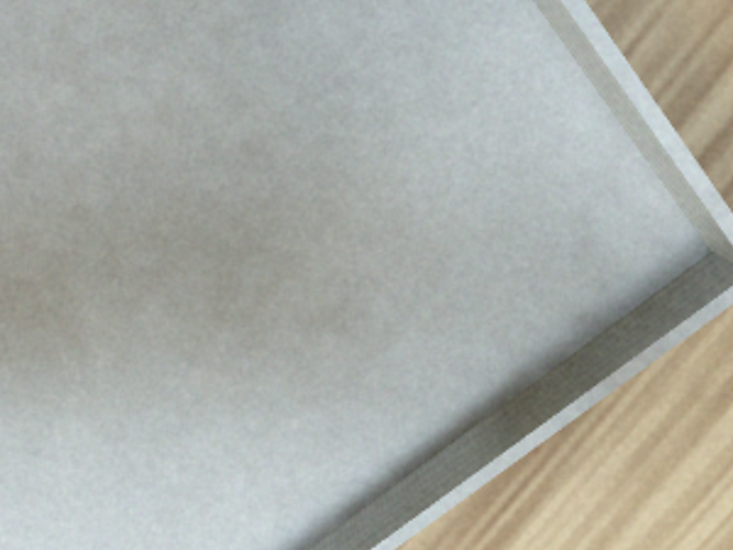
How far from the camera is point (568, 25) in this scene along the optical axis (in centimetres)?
17.9

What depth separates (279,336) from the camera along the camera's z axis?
197 millimetres

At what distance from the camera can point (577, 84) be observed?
7.57 inches

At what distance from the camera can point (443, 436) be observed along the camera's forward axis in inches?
8.16

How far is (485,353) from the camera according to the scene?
204 mm

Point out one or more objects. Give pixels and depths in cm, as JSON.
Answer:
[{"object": "tray", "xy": [164, 253], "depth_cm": 18.9}]

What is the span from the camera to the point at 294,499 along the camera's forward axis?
0.206 metres

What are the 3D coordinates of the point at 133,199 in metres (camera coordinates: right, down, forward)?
(-0.043, -0.014, 0.186)

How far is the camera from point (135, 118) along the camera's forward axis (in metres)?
0.182

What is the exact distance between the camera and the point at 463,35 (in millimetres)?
187
